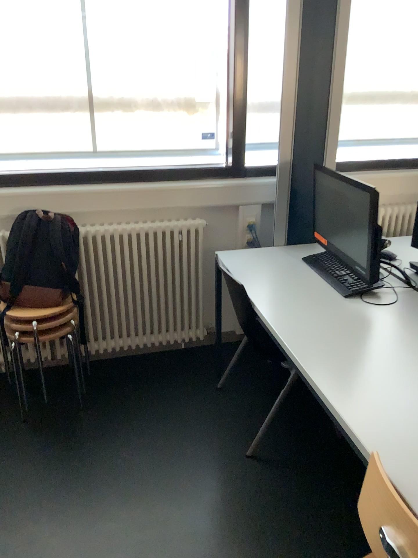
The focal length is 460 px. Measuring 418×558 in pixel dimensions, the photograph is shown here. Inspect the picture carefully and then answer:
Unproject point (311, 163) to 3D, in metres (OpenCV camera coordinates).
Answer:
(0.53, -0.56, 2.38)

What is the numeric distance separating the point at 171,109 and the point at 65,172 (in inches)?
27.0

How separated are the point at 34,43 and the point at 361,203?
1796mm

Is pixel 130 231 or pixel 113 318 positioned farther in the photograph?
pixel 113 318

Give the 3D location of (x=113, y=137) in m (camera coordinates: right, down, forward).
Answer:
(-0.53, -0.75, 2.58)

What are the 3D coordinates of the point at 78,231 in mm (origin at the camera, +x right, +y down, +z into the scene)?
(-680, -219, 2436)

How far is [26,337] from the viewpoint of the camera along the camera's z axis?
2182 millimetres

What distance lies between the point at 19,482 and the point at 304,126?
6.81 feet

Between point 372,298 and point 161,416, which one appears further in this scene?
point 161,416

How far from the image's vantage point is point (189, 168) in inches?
106

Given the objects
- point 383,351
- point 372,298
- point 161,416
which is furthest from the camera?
point 161,416

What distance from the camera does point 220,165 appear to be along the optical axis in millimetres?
2766

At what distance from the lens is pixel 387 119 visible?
9.63ft

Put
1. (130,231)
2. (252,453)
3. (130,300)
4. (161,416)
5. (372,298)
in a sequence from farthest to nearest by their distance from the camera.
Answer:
(130,300) > (130,231) > (161,416) > (252,453) > (372,298)

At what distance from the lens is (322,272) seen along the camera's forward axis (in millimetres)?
2154

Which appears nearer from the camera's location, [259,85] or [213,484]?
[213,484]

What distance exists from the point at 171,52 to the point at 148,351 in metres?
1.70

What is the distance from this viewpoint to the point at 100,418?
7.56ft

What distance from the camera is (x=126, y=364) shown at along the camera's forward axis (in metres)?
2.74

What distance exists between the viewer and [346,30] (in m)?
2.27

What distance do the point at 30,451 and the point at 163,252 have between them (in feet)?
3.89

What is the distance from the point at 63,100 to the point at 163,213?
2.58 ft

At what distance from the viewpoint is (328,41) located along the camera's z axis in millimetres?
2193
